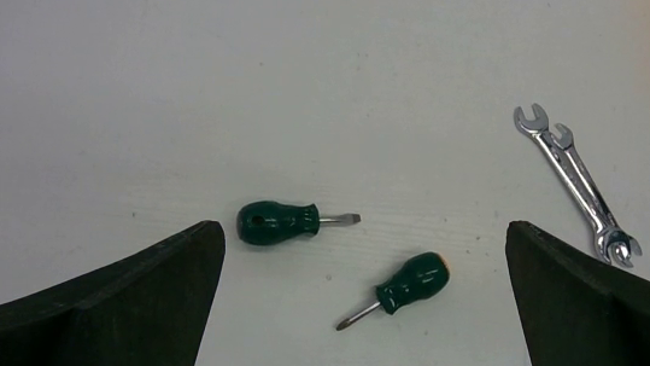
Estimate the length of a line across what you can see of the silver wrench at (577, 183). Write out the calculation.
Physical size ≈ 16.6 cm
Opposite edges: (534, 115), (630, 266)
Size in the image = √((630 − 534)² + (266 − 115)²) = 179 px
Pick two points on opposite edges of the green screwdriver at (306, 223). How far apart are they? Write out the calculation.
Physical size ≈ 9.3 cm
Opposite edges: (236, 223), (353, 223)
Size in the image = 353 − 236 = 117 px
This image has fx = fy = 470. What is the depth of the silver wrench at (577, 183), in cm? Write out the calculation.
Distance = focal length × physical size ÷ size in the image = 470 × 16.6 ÷ 179 = 43.6 cm
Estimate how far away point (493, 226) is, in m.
0.41
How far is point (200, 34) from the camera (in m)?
0.39
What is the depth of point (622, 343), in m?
0.08
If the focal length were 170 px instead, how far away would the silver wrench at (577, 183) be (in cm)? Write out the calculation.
Distance = focal length × physical size ÷ size in the image = 170 × 16.6 ÷ 179 = 15.8 cm
